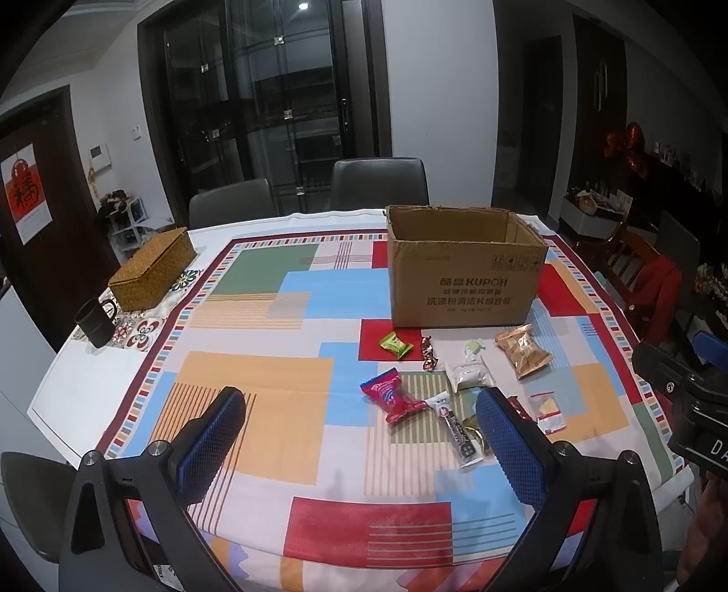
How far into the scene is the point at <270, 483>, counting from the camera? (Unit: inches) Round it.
11 in.

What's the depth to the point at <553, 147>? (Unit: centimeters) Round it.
201 cm.

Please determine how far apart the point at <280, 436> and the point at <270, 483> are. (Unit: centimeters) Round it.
7 cm.

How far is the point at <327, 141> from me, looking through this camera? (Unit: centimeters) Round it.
143 cm.

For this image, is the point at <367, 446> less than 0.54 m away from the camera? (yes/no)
Yes.

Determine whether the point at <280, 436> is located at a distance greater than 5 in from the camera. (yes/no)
Yes.

